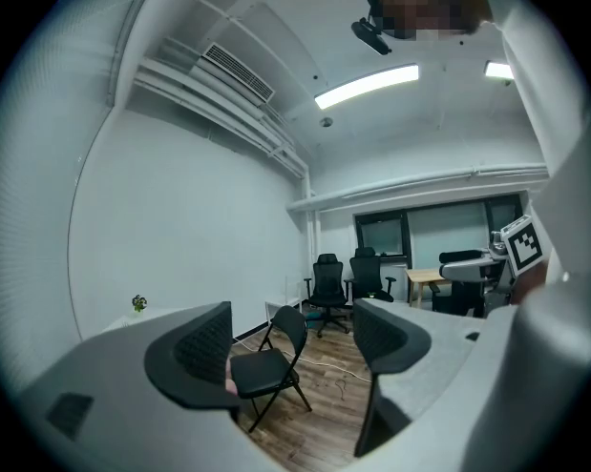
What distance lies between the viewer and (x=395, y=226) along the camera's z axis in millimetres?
2582

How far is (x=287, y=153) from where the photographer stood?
7.466 ft

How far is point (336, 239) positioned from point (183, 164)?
9.057ft

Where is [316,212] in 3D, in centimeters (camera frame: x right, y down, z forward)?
(43.3, -49.3, 289.7)

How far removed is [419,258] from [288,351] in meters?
2.701

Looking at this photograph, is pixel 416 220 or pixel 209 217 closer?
pixel 209 217

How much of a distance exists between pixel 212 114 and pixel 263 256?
209.7 centimetres

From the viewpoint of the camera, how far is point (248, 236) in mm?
2037

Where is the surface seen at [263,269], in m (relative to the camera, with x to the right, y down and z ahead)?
(-0.513, 0.530, 2.197)

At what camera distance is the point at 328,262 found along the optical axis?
2589 millimetres

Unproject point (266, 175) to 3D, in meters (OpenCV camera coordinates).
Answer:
(-0.528, -1.114, 2.494)

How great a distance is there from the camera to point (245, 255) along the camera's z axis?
1953 millimetres

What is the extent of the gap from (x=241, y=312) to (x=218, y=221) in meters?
1.249

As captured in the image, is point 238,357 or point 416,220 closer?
point 238,357

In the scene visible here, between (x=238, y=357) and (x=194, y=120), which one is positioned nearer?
(x=238, y=357)

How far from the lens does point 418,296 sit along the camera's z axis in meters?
1.390

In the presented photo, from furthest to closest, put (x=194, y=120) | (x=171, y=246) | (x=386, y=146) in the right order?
(x=386, y=146) > (x=194, y=120) > (x=171, y=246)

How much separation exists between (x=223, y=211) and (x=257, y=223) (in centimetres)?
59.2

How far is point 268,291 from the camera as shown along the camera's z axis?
2238 millimetres

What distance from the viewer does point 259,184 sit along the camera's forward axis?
231.0 cm

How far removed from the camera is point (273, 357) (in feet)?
2.908

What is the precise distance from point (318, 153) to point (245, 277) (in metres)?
2.967

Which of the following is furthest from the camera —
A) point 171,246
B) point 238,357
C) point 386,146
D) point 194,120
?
point 386,146
